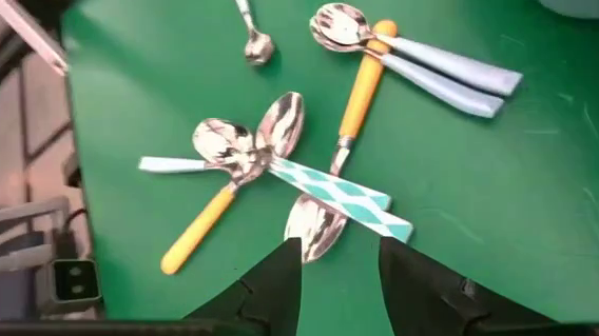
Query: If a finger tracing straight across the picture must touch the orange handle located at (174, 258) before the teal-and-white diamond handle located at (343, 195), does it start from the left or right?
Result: left
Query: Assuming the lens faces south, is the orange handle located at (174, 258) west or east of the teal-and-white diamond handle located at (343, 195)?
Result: east
